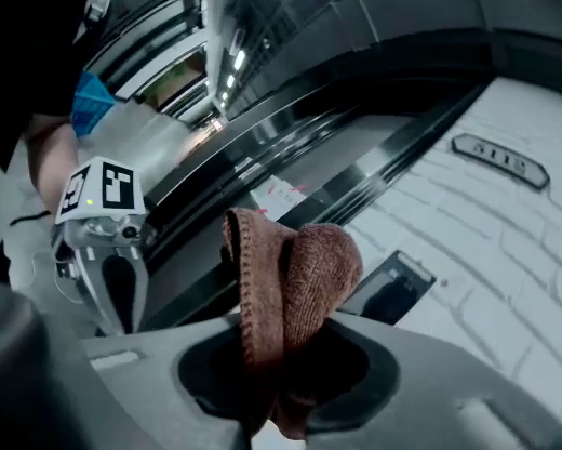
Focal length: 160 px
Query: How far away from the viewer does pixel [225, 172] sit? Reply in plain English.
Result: That's 2052mm.
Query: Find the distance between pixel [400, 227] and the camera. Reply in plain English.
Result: The depth is 245mm.
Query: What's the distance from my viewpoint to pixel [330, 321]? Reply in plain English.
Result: 72mm or so.
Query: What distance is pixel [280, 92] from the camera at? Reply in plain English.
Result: Pixel [280, 92] sits about 2083mm away.
